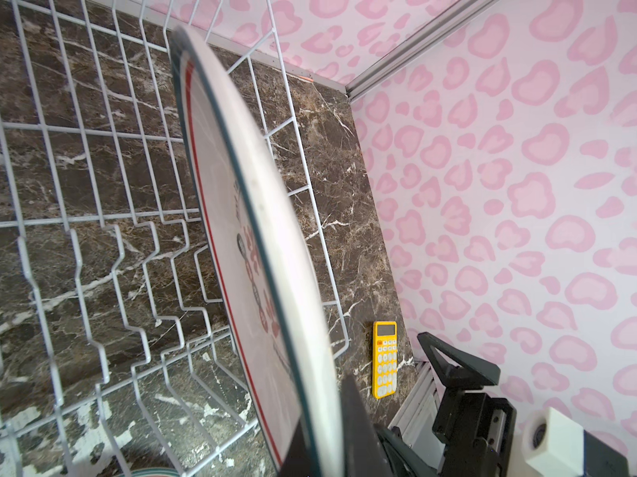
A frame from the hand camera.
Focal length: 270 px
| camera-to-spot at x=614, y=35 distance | 16 inches |
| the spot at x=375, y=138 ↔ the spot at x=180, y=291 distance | 24 inches |
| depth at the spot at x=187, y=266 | 13 inches |
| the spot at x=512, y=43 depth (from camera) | 20 inches |
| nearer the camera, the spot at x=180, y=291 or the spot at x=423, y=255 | the spot at x=180, y=291 |
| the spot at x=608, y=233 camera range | 18 inches |
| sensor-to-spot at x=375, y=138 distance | 29 inches |
